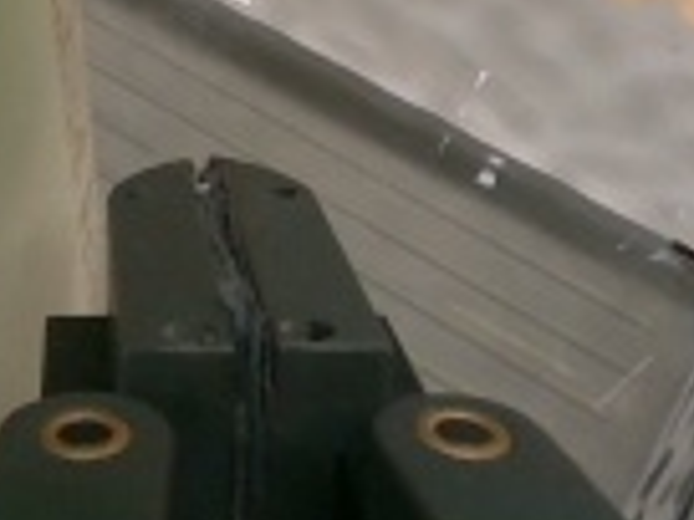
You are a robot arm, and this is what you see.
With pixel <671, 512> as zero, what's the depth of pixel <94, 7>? 5.0 cm
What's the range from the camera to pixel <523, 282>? 22.0 cm
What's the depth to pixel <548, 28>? 19.9 cm
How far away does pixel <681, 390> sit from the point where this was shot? 21.4 cm
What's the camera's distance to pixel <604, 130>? 21.4 cm
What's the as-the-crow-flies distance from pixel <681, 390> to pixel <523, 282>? 3.2 cm
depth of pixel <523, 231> 22.5 cm
